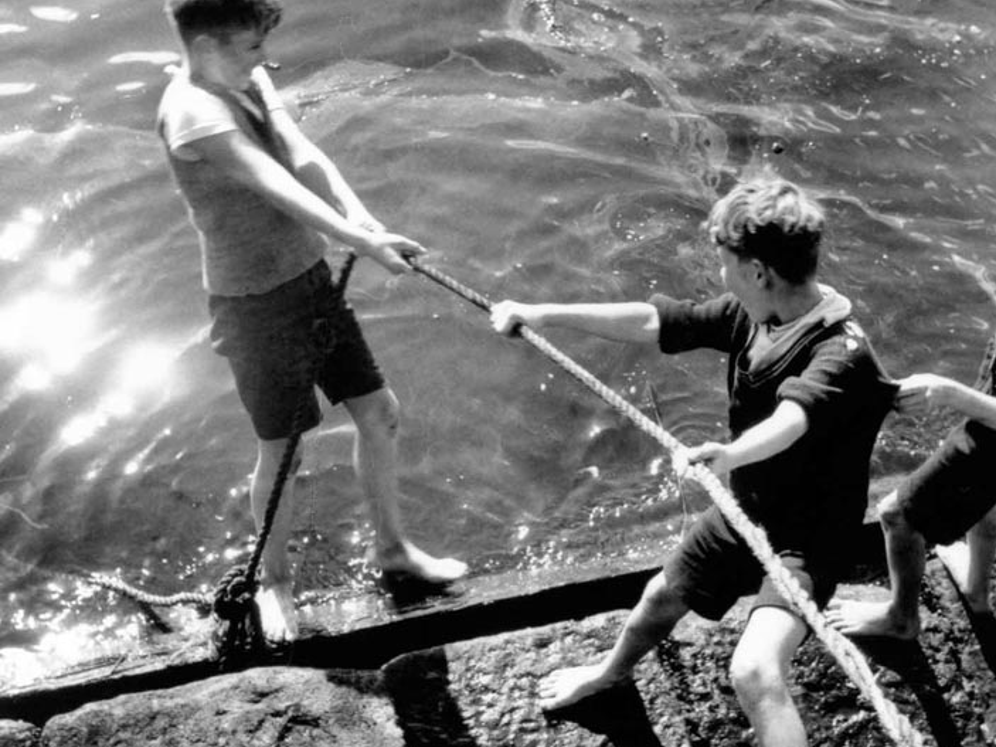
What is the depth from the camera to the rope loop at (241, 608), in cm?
434.0
